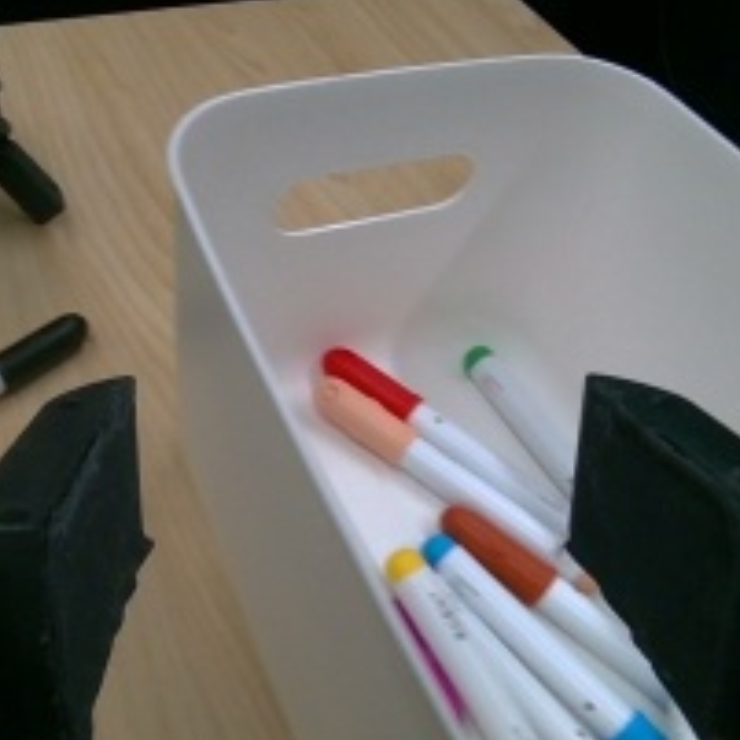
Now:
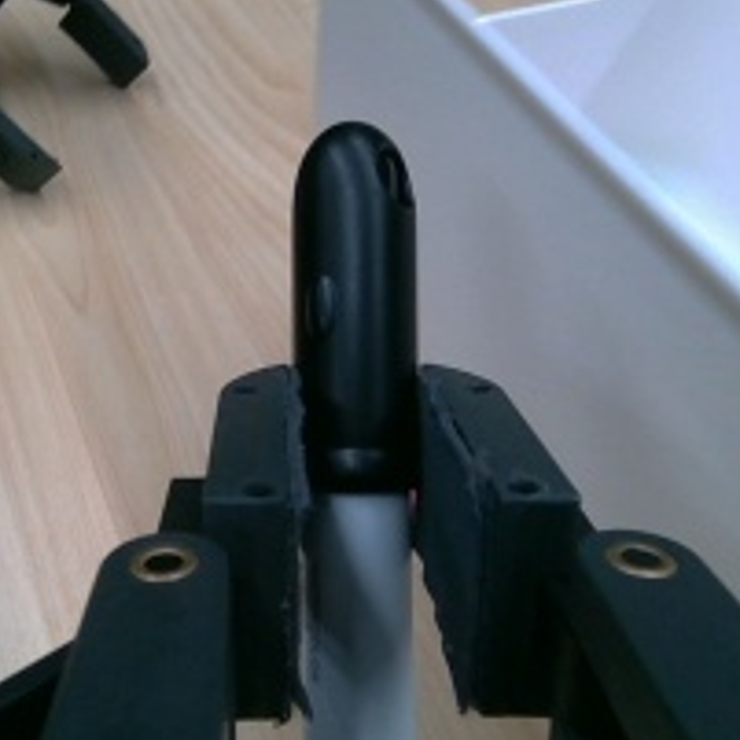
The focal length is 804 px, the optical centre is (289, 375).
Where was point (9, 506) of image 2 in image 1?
out of view
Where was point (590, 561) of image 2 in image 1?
on the gripper
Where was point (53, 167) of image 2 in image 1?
out of view
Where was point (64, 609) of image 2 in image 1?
out of view
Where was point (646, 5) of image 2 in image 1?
[480, 210]
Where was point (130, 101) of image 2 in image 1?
[44, 236]
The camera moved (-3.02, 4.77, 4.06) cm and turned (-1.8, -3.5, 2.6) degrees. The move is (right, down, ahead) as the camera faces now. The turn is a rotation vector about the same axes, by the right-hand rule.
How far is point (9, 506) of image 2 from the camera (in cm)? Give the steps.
In image 1: out of view, so can't triangulate
Estimated depth ≈ 24.2 cm
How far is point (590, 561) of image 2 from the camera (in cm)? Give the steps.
In image 1: it moves with the camera, so can't triangulate
Estimated depth ≈ 6.9 cm
